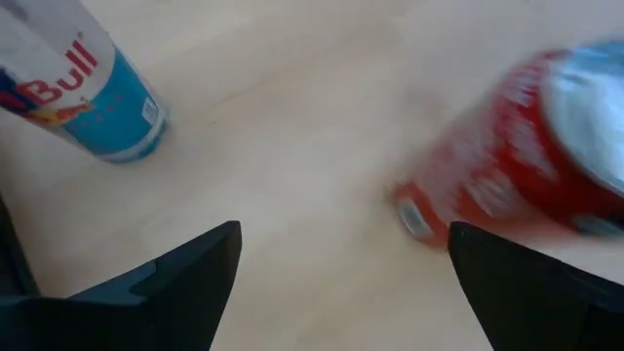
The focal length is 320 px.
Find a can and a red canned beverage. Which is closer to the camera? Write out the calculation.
Can: pixel (74, 88), depth ≈ 12.7 cm
Red canned beverage: pixel (560, 164), depth ≈ 8.2 cm
Comparison: 8.2 < 12.7
Closer to the camera: red canned beverage
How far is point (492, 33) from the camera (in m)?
0.23
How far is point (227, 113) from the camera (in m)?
0.21
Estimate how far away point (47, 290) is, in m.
0.18
